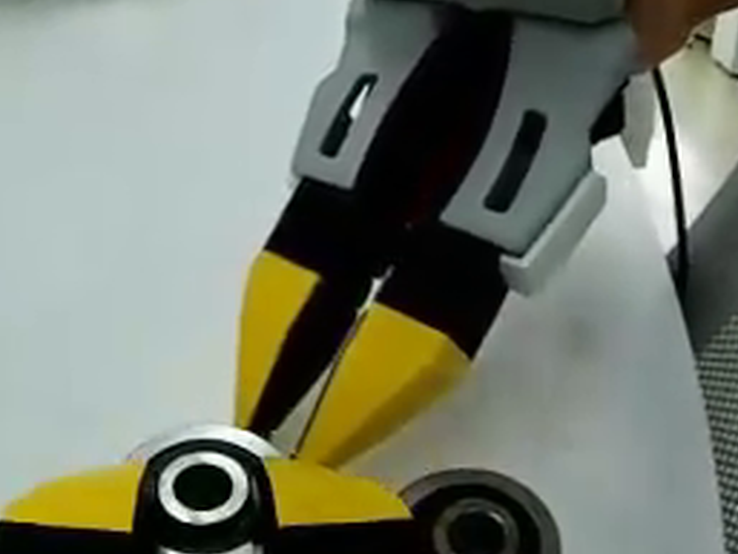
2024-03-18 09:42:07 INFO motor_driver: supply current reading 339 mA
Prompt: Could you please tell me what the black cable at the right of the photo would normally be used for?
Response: Carrying power or signals

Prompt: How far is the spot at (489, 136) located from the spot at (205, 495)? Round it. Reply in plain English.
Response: Between the spot at (489, 136) and the spot at (205, 495), the distance is 10cm.

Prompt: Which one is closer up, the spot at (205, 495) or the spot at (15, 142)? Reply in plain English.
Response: Looking at the spot at (205, 495) and the spot at (15, 142), what sits nearer the lens is the spot at (205, 495).

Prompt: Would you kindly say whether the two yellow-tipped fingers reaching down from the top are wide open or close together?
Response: Close together

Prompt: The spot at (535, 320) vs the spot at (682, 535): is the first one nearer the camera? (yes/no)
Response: no

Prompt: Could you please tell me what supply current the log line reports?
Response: 339 mA

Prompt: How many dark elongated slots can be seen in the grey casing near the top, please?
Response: Two

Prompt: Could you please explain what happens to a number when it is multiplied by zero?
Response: Any number multiplied by zero becomes zero.

